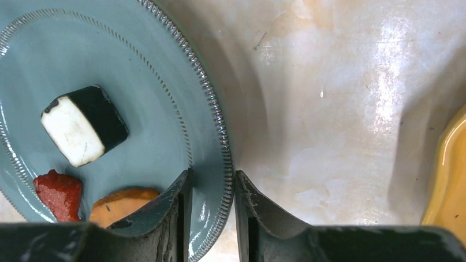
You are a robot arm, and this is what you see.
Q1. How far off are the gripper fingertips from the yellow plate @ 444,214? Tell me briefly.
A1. I'd put it at 11.6 centimeters.

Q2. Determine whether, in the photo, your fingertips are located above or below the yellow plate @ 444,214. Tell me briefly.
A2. The fingertips appear above the yellow plate @ 444,214 in the photo.

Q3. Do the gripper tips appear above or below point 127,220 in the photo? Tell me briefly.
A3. In the photo, the gripper tips are above point 127,220.

